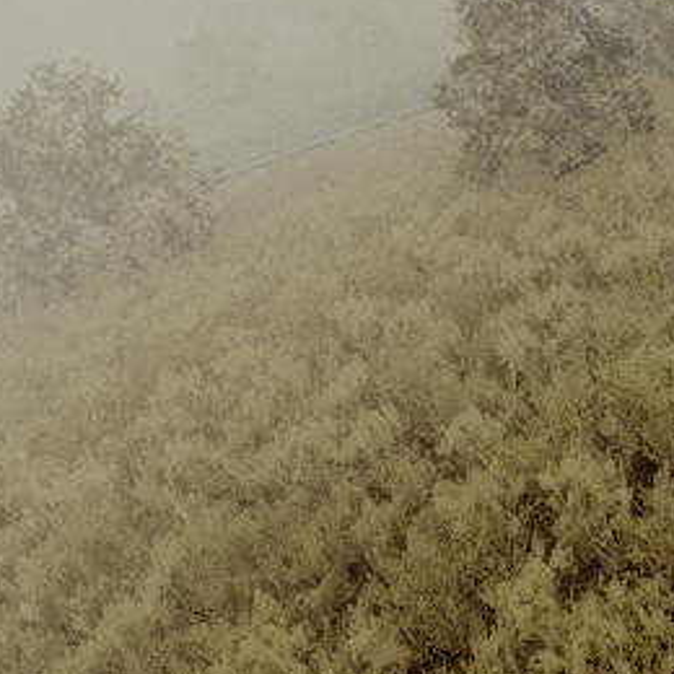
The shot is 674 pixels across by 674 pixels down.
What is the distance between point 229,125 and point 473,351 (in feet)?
75.5

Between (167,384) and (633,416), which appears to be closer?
(633,416)

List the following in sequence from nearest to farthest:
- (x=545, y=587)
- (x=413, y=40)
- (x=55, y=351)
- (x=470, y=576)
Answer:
(x=545, y=587) → (x=470, y=576) → (x=55, y=351) → (x=413, y=40)

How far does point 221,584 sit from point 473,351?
2.78 meters

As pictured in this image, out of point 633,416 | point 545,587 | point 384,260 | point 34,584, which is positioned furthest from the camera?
point 384,260

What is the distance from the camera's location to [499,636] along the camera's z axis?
14.4 feet

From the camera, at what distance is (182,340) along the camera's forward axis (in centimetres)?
956

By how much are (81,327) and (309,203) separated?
12.6 ft

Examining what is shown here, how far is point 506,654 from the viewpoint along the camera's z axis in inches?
176

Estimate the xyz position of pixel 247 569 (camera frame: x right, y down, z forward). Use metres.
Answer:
(-0.50, 1.42, 6.08)

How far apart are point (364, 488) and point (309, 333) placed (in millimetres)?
3209

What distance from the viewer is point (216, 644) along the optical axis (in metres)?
5.26

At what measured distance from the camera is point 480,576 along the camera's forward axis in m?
5.06

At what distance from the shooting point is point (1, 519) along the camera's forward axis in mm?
9122

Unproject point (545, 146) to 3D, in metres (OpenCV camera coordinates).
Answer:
(3.02, -2.75, 11.60)

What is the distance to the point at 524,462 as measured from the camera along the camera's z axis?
562 centimetres

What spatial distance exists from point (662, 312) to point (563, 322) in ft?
2.86

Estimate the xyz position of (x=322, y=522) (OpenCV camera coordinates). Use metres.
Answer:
(-0.03, 1.10, 5.70)

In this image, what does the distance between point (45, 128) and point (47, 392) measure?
14.0 ft

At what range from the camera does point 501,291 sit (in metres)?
8.48

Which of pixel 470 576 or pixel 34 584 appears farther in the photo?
pixel 34 584

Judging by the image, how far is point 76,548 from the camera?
262 inches

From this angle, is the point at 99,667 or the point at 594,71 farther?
the point at 594,71
